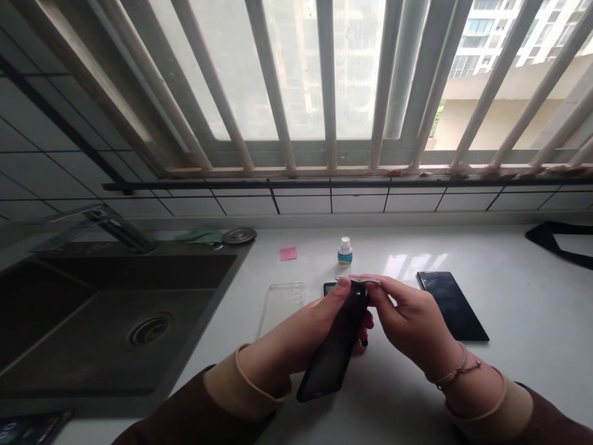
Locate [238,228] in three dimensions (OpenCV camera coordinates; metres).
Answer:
(-0.156, 0.023, 0.616)

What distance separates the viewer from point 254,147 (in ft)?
1.582

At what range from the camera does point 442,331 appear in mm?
190

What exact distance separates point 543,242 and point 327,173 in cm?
61.4

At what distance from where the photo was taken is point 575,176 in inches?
13.78

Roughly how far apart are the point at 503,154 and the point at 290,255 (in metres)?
0.601

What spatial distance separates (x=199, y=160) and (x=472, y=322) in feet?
2.313

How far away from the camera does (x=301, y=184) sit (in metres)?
0.506

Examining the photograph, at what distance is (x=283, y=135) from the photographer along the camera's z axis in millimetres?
439

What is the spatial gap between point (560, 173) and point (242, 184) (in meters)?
0.779

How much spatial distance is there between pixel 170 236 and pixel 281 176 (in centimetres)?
41.4

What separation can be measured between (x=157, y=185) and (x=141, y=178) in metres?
0.032

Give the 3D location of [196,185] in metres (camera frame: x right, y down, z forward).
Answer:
(-0.237, -0.121, 0.559)

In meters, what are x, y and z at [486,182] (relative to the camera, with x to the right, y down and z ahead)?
(0.471, -0.135, 0.406)

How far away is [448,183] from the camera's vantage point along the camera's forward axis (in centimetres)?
43.1

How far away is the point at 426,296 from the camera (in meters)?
0.210

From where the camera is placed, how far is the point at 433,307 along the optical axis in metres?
0.202

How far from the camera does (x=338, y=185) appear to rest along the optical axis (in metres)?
0.497
